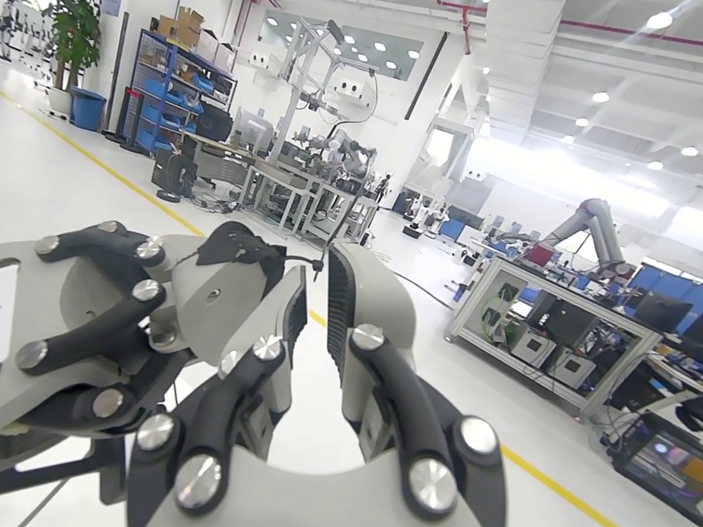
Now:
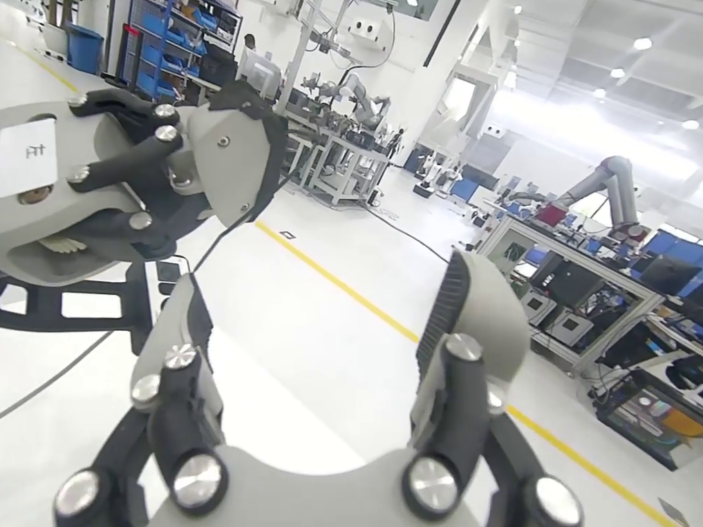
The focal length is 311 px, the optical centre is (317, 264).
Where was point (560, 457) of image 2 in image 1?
[581, 518]
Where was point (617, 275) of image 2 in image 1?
[611, 313]
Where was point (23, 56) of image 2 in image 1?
[28, 116]
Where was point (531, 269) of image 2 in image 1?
[526, 308]
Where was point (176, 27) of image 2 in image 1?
[175, 90]
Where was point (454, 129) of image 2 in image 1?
[437, 174]
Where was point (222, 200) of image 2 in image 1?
[210, 349]
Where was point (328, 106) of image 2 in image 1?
[318, 156]
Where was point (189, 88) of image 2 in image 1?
[185, 143]
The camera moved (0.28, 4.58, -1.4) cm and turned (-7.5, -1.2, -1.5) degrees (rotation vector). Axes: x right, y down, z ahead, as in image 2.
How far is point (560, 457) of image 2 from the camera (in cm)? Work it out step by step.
In image 1: (581, 518)
Lens distortion: small
With the camera's turn undone = (581, 518) rotated by (7.5, 1.2, 1.5) degrees = (562, 466)
Disparity in y = 466 − 457 = 9 px, too small to triangulate
Estimated depth ≈ 174.6 cm
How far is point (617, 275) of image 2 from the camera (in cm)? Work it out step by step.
In image 1: (611, 313)
Lens distortion: small
With the camera's turn undone = (611, 313) rotated by (7.5, 1.2, 1.5) degrees = (619, 280)
Disparity in y = 280 − 275 = 5 px, too small to triangulate
Estimated depth ≈ 248.2 cm
